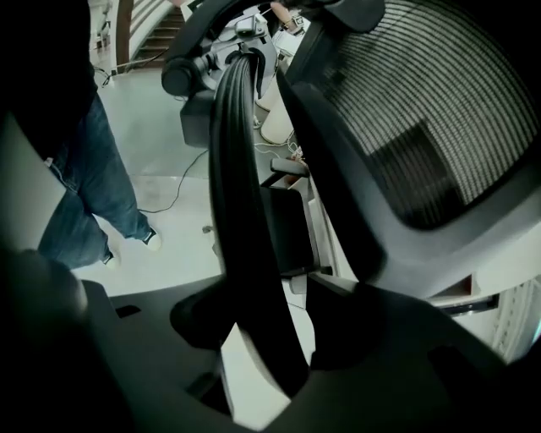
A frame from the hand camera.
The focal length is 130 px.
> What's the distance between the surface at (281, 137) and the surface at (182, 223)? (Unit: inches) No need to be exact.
approx. 46 in
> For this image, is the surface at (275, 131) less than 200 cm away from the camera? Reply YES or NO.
YES
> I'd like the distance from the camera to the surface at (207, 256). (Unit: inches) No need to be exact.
approx. 36 in
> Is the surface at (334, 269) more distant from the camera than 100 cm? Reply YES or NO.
NO
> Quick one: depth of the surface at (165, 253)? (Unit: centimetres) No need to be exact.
approx. 77 cm
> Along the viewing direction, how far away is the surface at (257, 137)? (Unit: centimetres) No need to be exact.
approx. 109 cm
